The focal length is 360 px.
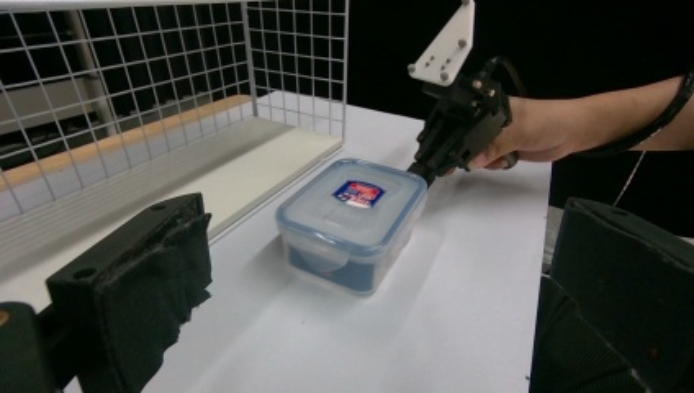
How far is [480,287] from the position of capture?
0.916 ft

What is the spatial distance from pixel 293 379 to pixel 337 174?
170 mm

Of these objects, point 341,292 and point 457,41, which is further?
point 457,41

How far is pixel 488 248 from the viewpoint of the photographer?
32.0cm

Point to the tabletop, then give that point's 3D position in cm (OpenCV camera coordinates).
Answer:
[426,326], at (5.5, 9.0, 24.6)

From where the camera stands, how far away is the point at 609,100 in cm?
36.5

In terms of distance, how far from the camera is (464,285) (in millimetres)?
280

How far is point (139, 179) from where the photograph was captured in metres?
0.373

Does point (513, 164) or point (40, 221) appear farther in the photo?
point (513, 164)

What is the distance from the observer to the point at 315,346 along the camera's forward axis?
0.753ft

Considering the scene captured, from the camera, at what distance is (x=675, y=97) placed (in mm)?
351

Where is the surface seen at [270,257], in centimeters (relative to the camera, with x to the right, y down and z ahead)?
(-6.4, 5.1, 30.0)

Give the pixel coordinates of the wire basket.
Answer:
(164, 90)

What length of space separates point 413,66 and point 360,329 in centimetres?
24.0

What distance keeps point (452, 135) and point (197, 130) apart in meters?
0.347

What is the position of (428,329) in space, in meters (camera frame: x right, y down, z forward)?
(0.055, 0.091, 0.243)

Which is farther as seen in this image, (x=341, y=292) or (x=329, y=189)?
(x=329, y=189)

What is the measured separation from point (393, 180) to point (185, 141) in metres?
0.289

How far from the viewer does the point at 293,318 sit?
0.248 meters
